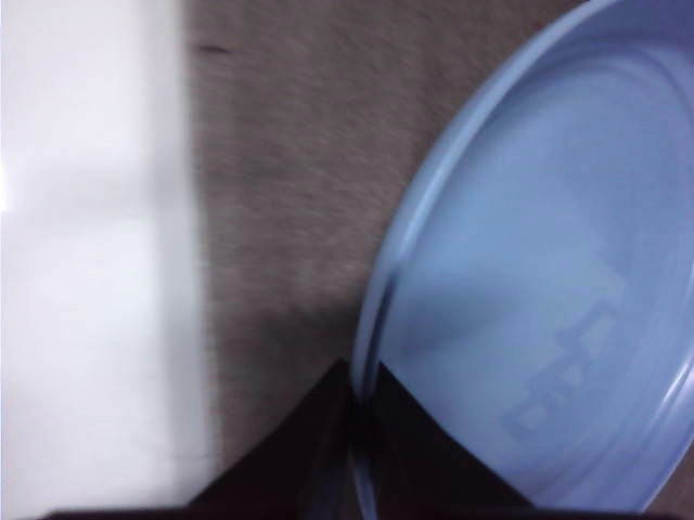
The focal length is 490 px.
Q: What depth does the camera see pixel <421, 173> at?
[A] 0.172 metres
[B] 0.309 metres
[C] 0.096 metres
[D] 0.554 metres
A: [C]
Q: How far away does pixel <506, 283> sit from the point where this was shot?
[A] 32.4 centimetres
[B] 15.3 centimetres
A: [B]
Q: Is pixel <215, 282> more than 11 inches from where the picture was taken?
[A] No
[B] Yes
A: [A]
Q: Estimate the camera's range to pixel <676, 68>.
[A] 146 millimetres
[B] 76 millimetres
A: [A]
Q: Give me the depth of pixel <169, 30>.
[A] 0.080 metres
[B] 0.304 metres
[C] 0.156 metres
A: [C]
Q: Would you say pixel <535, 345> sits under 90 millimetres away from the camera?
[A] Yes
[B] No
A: [B]
